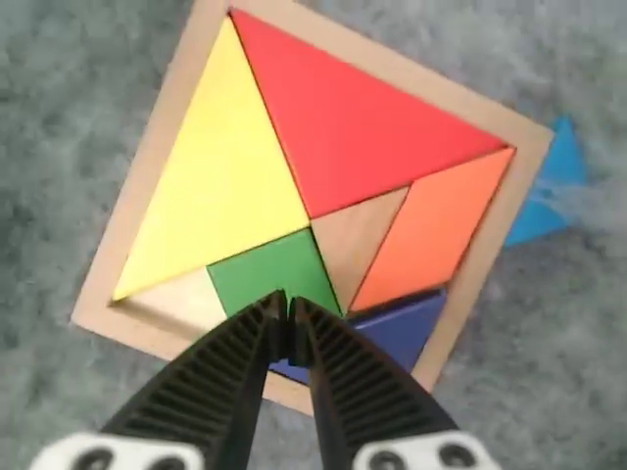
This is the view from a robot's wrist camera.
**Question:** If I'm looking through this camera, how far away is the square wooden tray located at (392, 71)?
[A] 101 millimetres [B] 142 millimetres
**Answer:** B

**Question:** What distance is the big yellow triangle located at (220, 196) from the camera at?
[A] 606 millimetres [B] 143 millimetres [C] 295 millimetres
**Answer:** B

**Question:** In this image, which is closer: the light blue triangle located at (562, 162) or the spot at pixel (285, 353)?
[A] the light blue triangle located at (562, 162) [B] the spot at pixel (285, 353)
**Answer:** B

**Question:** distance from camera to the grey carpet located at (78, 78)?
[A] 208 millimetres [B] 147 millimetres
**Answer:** B

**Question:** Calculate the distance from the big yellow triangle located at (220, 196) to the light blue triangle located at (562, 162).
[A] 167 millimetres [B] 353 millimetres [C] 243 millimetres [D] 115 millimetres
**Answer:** D

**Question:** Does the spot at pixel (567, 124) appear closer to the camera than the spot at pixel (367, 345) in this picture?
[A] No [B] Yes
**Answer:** A

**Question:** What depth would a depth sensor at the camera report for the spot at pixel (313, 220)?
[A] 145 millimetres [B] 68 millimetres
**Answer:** A

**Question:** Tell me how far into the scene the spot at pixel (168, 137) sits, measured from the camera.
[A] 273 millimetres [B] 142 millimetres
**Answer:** B

